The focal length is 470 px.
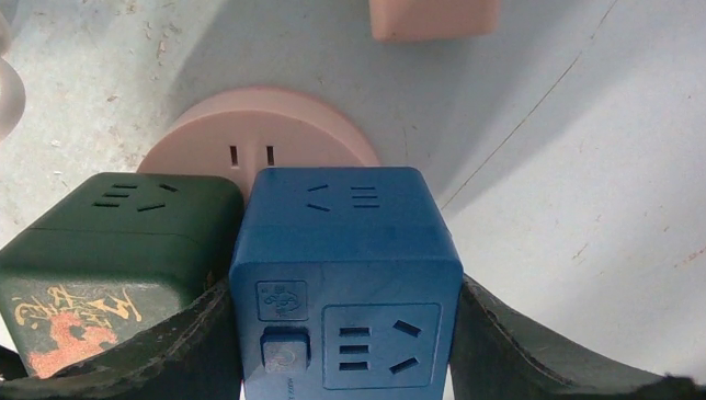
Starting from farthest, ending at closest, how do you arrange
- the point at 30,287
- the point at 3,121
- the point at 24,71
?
the point at 24,71 > the point at 3,121 > the point at 30,287

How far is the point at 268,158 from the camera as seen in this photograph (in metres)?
0.162

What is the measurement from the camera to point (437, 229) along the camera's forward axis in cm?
12.7

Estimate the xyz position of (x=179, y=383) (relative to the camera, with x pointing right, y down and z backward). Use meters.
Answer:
(-0.032, 0.034, -0.085)

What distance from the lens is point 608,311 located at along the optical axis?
23.3cm

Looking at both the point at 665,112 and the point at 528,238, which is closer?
the point at 665,112

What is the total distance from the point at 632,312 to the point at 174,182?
22.2 cm

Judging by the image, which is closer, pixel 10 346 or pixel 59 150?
pixel 59 150

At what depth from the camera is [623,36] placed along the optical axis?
6.75 inches

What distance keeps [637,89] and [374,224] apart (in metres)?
0.125

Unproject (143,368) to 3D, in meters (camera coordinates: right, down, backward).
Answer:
(-0.034, 0.028, -0.075)

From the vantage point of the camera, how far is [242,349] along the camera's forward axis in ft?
0.402

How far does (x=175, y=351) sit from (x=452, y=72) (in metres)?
0.137

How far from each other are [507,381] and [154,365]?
0.062 m

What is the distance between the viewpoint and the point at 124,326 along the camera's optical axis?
0.398ft

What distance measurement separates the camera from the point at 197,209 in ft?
0.452

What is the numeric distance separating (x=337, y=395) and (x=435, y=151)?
0.103 metres

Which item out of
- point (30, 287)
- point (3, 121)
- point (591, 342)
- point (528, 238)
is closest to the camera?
point (30, 287)

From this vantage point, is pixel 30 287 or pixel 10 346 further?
pixel 10 346

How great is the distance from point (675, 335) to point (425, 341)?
0.190 m

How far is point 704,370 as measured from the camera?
25.3cm

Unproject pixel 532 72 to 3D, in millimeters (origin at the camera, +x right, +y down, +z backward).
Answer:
(66, -47, -178)

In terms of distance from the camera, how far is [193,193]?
5.77 inches
